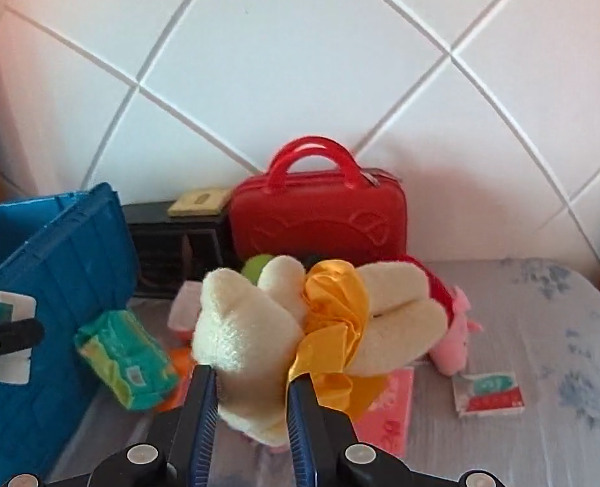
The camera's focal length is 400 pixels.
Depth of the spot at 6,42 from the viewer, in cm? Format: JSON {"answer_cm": 64.2}
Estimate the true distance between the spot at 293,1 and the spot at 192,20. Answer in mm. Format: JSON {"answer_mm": 188}
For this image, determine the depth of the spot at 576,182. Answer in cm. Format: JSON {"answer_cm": 72.2}
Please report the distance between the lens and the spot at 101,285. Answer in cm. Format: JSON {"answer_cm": 54.1}
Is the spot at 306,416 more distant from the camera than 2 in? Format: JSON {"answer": true}
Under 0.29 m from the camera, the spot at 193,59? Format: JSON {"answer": false}
